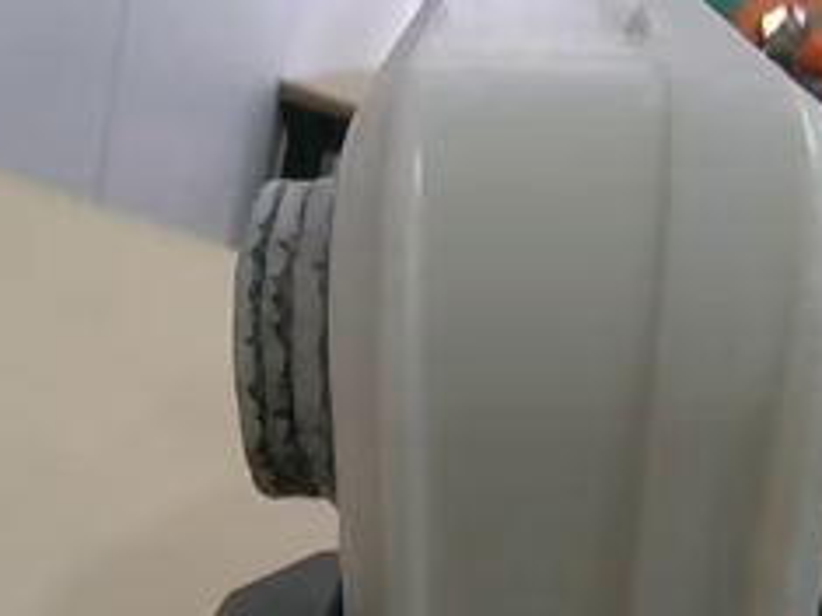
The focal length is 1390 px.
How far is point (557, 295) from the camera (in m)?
0.065
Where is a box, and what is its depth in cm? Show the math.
Position in the image: (589, 540)
Opposite edges: (342, 575), (816, 606)
Span in pixels = √((816 - 342)² + (606 - 575)²) = 475 px
Physical span ≈ 2.4 cm
Distance = focal length × physical span / span in pixels = 1390 × 2.4 / 475 = 7.0 cm
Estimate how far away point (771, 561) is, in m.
0.068
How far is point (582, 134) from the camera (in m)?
0.066
